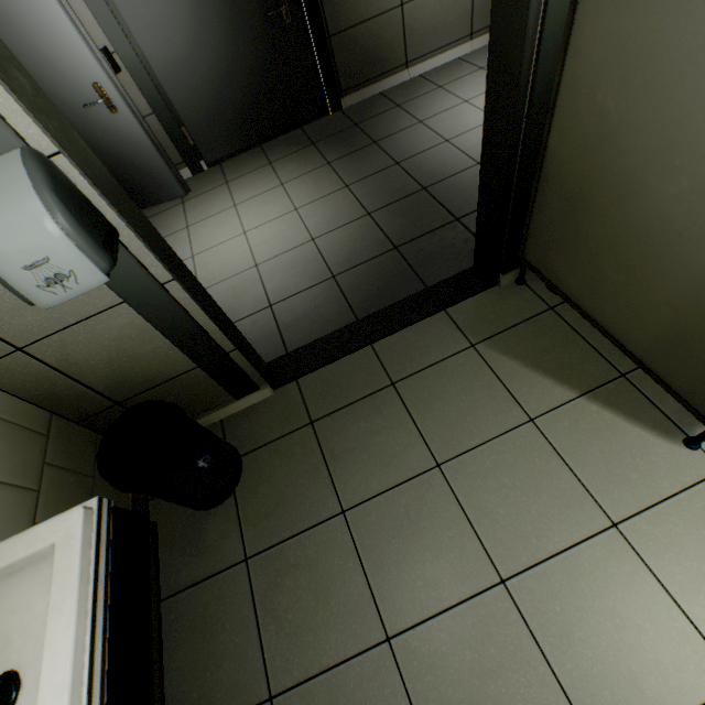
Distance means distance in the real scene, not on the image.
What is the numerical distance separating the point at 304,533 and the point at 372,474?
418 mm

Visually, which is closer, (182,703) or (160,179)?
(182,703)

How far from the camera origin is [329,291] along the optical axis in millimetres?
2484

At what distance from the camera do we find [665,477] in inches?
57.2

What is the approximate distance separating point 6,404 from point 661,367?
266cm

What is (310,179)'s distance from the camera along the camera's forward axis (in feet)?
11.1

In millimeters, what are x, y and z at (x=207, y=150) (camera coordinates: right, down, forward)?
(-1586, -2213, 3859)

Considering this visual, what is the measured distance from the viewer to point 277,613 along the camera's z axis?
4.93ft

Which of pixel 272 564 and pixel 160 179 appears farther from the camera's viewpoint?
pixel 160 179

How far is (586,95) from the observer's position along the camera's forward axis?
123 centimetres

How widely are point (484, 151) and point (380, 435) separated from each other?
147 cm

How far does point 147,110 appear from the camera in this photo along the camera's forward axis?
11.3 ft

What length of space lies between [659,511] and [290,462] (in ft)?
5.29

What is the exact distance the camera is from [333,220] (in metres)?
2.93

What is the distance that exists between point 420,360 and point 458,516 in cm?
82

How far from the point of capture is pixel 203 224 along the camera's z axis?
3367 millimetres

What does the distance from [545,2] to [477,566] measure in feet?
6.60

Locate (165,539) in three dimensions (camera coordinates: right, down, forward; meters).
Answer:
(-0.95, 0.95, 1.79)

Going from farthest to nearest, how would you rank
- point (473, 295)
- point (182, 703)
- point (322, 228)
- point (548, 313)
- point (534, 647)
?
point (322, 228), point (473, 295), point (548, 313), point (182, 703), point (534, 647)

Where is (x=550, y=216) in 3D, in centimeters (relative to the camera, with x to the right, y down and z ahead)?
(93, -64, 165)

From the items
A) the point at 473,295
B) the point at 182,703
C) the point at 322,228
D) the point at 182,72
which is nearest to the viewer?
the point at 182,703

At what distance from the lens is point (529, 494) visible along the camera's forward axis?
60.3 inches

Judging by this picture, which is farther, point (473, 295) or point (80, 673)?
point (473, 295)
